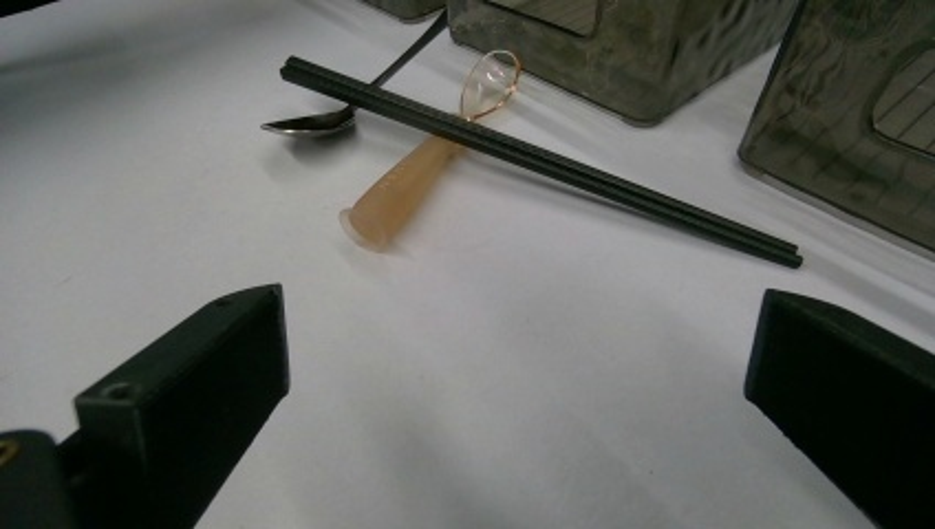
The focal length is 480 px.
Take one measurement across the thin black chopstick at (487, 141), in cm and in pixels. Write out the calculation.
Real size: about 23.1 cm
Endpoints: (284, 65), (800, 259)
Apparent size = sqrt((800 - 284)^2 + (259 - 65)^2) = 551 px
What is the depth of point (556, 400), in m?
0.139
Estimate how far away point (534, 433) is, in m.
0.134
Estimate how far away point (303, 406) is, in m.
0.146
